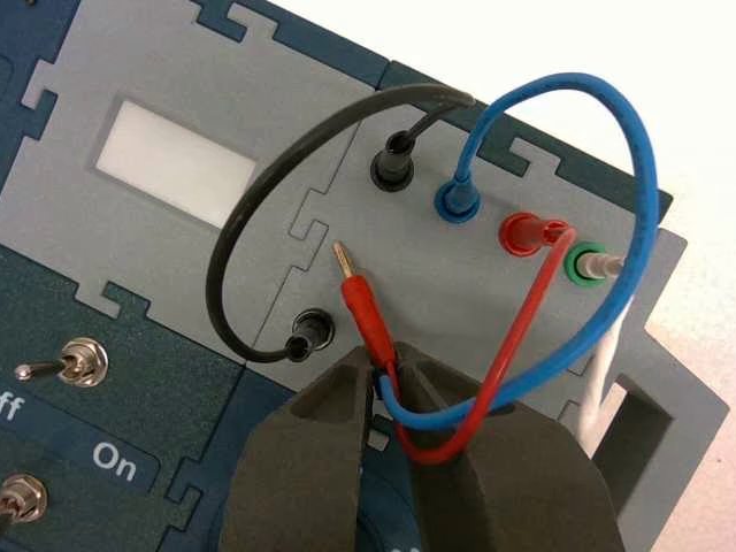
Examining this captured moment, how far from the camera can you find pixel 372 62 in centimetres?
15.5

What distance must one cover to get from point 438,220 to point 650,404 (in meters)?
0.096

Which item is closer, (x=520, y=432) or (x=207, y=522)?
(x=520, y=432)

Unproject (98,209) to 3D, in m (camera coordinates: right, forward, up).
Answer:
(-0.089, 0.159, 0.022)

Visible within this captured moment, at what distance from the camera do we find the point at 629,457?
16.9 cm

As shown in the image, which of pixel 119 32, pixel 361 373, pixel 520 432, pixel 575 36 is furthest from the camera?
pixel 575 36

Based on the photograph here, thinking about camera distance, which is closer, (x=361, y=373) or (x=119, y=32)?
(x=361, y=373)

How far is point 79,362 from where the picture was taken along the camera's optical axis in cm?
15.9

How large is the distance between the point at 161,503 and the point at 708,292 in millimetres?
261

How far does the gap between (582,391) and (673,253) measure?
0.172 ft

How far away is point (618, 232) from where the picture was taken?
0.511 ft

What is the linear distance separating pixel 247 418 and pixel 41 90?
5.04 inches

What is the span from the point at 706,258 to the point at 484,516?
232mm

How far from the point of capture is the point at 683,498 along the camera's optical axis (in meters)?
0.249

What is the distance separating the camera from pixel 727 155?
240 mm

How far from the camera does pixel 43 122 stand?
0.157 metres

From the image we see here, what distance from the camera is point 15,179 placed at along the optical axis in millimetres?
159

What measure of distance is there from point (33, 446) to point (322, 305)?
11.2 cm

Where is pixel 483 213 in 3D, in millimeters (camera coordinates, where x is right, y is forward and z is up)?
(37, 156, 20)

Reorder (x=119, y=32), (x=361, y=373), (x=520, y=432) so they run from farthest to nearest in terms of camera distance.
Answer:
(x=119, y=32), (x=361, y=373), (x=520, y=432)

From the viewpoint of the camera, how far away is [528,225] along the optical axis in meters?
0.149

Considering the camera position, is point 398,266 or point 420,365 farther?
point 398,266

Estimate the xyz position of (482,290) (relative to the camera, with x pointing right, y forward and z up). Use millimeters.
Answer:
(36, 158, -5)
